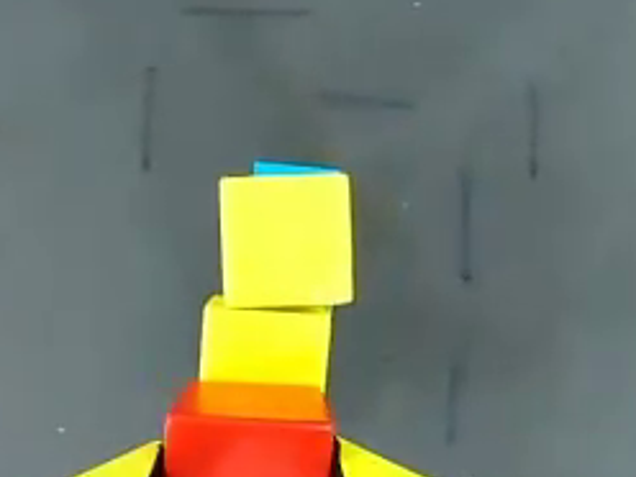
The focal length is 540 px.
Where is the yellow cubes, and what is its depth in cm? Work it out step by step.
Position in the image: (285, 239)
Endpoints: (288, 170), (288, 309)
Size in pixels = 309 - 170 = 139 px
Real size ≈ 3.2 cm
Distance = focal length * real size / size in pixels = 540 * 3.2 / 139 = 12.4 cm
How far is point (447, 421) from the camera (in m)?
0.21
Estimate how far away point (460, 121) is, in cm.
21.1
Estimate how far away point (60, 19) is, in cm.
20.9
